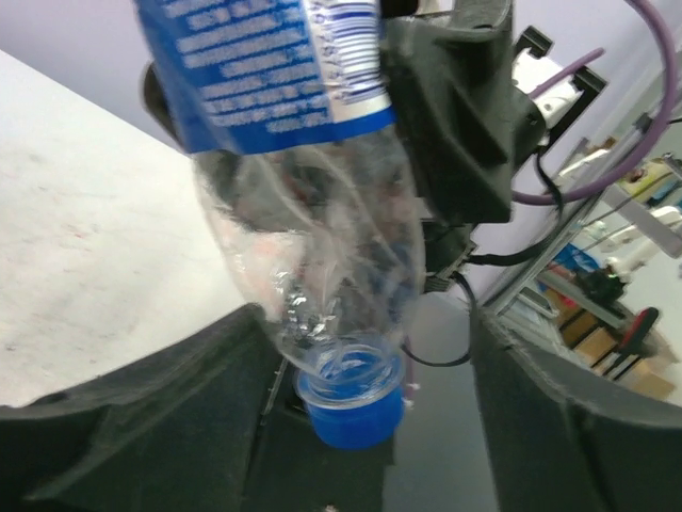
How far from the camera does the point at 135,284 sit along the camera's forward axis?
18.74 inches

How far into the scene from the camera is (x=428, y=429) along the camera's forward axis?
1.710 feet

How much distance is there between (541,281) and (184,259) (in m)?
1.009

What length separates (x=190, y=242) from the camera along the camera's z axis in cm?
56.6

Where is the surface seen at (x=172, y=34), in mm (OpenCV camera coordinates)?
(-31, -40, 87)

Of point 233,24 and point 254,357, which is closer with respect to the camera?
point 233,24

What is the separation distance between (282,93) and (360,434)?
95mm

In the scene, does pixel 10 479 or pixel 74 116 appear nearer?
pixel 10 479

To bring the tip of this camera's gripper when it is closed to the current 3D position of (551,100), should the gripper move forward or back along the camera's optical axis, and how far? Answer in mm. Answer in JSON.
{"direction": "forward", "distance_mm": 254}

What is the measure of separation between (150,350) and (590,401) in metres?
0.418

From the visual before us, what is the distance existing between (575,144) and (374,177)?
0.729 meters

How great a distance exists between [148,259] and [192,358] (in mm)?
447

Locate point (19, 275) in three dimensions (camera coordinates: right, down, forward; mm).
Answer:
(-275, 17, 419)

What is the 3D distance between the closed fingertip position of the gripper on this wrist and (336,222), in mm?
53

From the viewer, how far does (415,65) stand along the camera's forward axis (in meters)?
0.097

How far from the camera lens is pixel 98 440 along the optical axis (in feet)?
0.212

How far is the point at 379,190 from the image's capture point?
101 millimetres

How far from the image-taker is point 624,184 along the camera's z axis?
655mm

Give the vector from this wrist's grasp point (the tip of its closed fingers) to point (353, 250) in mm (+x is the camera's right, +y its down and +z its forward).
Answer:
(-5, -20, -42)

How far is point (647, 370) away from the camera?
2.027 metres

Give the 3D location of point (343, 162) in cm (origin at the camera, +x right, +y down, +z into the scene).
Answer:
(0.1, -1.9, 9.4)

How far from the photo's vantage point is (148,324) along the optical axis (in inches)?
17.57

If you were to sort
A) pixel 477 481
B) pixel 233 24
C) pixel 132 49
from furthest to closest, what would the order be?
pixel 132 49
pixel 477 481
pixel 233 24

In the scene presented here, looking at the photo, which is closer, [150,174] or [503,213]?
[503,213]

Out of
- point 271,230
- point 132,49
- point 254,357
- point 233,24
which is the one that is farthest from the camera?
point 132,49

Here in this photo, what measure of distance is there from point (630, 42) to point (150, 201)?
27.83 inches

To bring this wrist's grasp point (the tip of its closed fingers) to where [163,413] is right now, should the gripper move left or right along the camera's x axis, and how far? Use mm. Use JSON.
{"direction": "left", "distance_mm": 39}
